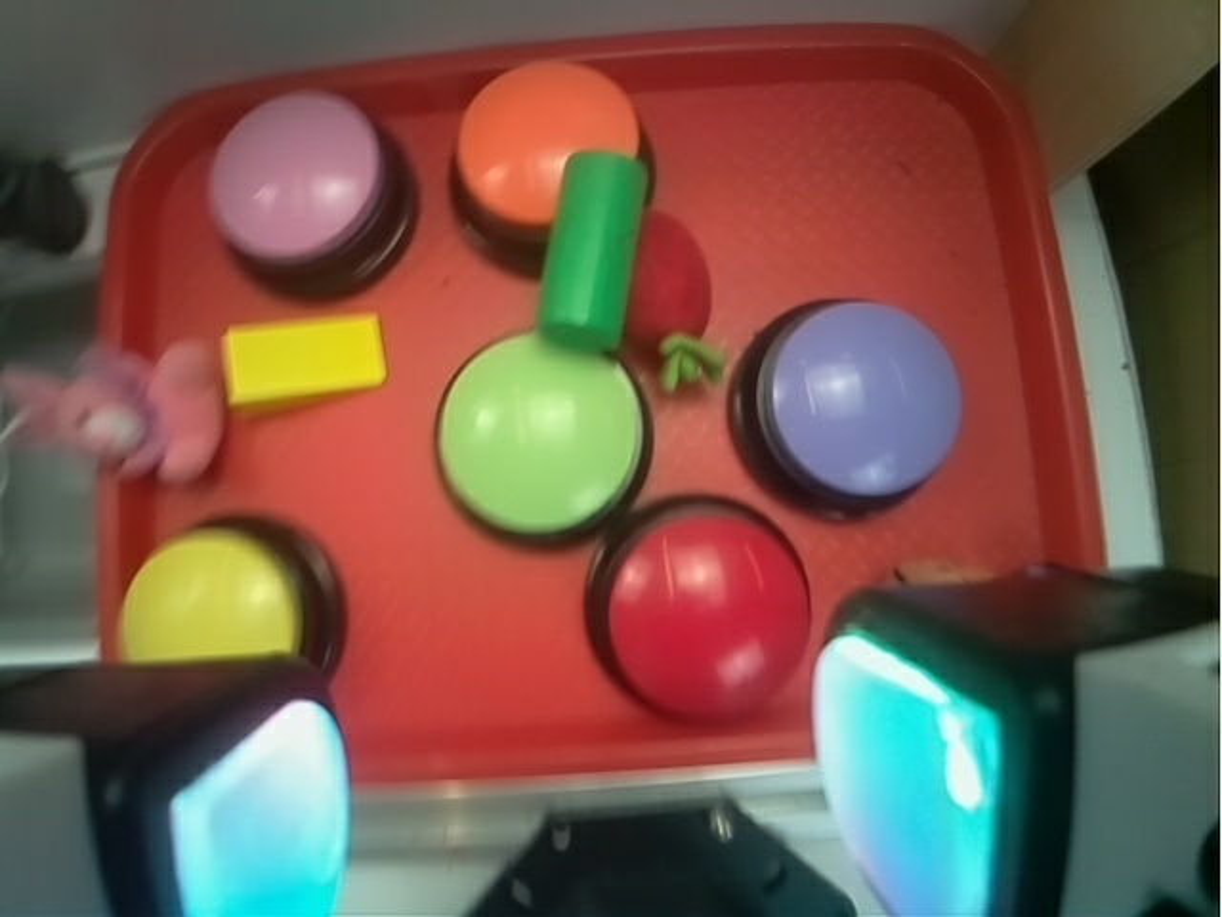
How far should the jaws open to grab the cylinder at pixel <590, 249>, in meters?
0.028
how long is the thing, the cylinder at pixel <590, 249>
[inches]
2.6
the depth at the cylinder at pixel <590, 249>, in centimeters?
20.3
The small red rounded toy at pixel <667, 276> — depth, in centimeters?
22.0
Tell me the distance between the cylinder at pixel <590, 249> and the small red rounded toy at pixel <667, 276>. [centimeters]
3.2
